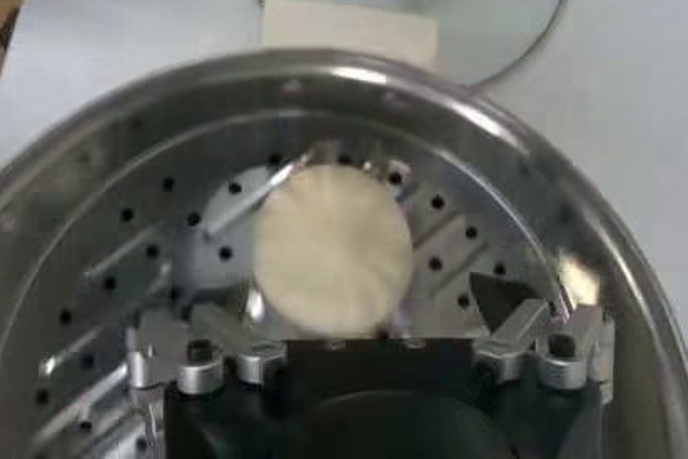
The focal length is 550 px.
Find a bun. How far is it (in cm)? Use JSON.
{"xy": [329, 262], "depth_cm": 22.6}
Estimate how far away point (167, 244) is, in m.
0.270
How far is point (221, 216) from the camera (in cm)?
27.4
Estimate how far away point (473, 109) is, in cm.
22.1
